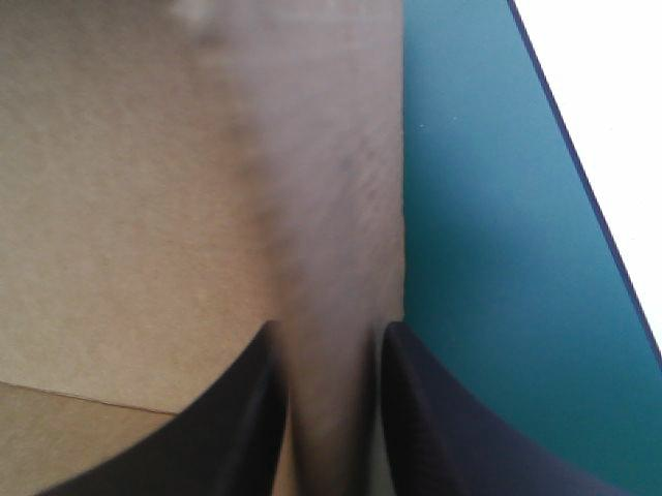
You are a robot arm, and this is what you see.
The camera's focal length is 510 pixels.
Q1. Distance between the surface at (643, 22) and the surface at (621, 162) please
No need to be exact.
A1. Looks like 0.05 meters.

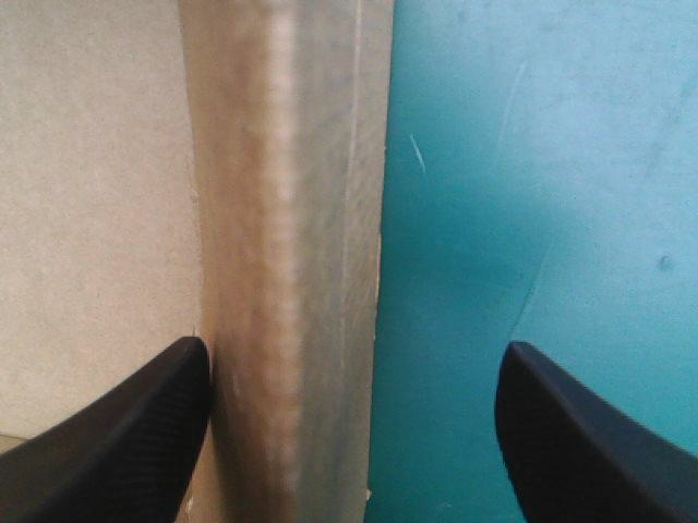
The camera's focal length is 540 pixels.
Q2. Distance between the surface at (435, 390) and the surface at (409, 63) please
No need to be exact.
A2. Looks like 0.10 meters.

